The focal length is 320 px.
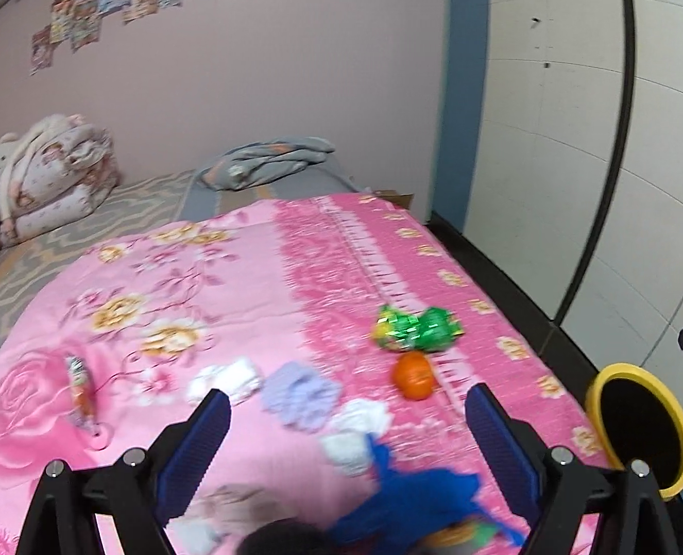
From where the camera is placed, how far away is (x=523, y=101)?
3.208ft

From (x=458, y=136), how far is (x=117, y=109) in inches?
71.32

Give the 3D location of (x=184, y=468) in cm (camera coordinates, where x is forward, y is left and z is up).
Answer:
(6.7, 4.3, -5.1)

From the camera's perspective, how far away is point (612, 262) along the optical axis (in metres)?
0.725

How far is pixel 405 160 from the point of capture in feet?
5.667

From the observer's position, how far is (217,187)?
1070 mm

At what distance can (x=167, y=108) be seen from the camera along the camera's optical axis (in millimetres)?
1278

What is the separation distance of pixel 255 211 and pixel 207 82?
1.060 m

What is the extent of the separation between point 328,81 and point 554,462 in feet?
5.650

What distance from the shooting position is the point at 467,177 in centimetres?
148.1

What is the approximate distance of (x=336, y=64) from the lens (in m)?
1.362

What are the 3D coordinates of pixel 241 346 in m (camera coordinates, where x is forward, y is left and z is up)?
(0.370, 0.123, -0.083)

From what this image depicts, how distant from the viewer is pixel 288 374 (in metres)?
0.278

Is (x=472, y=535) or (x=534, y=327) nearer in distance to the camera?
(x=472, y=535)

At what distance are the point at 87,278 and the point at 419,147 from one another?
5.628 feet

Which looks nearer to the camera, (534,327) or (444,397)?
(444,397)

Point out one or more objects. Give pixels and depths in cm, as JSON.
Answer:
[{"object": "crumpled tissues", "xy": [355, 431], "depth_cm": 24.8}]
